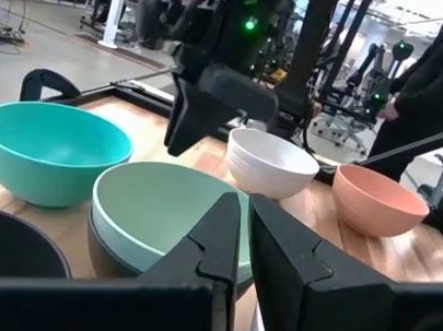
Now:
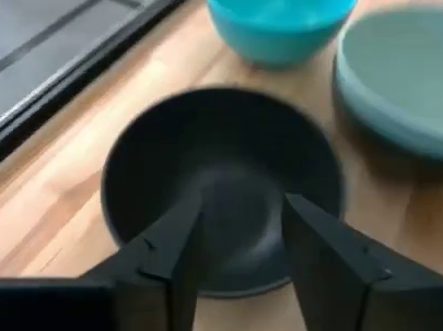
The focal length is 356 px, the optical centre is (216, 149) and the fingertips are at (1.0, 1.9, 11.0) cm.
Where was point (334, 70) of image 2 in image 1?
[90, 208]
